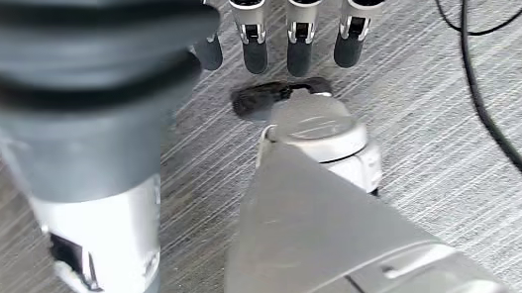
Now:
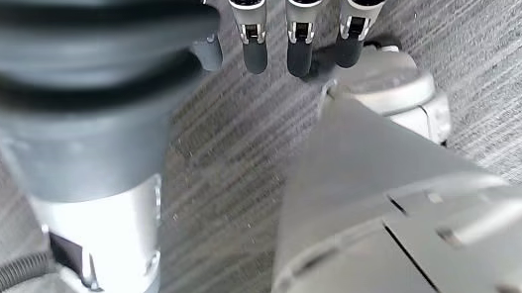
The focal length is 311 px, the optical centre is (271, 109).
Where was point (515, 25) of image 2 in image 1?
[428, 78]
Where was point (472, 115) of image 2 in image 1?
[392, 156]
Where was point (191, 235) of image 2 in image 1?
hidden
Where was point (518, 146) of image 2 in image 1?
[431, 187]
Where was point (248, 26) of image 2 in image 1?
on the gripper
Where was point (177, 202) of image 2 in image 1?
hidden
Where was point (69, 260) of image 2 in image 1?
on the gripper
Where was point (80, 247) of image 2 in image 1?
on the gripper
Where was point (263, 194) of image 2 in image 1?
[193, 233]
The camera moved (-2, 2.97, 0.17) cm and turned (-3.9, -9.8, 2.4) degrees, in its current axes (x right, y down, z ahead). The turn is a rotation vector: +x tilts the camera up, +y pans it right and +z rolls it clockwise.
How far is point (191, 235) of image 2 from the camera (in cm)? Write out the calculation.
In image 1: hidden, so can't triangulate
Depth by eye ~ 73.9 cm
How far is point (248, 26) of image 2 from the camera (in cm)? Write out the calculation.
In image 1: it moves with the camera, so can't triangulate
Depth by eye ~ 15.7 cm
